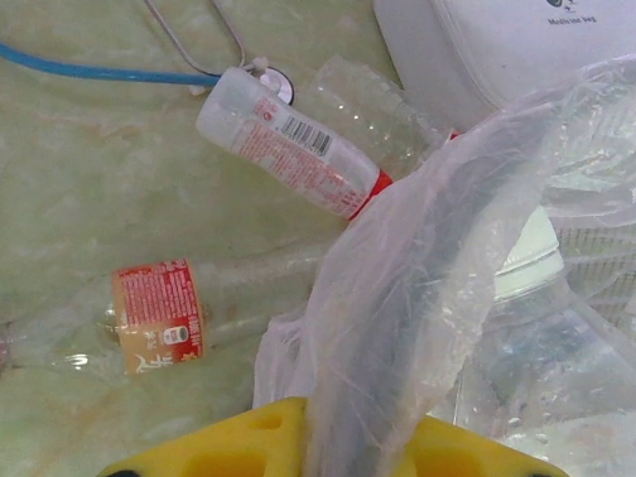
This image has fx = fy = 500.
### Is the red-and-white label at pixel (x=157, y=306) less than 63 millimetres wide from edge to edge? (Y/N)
Y

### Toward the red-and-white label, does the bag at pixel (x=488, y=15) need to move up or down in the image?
down

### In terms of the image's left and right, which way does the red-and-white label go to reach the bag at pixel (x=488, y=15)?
right

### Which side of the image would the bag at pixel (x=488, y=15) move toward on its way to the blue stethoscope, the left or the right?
left

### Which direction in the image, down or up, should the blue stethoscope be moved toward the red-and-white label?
down

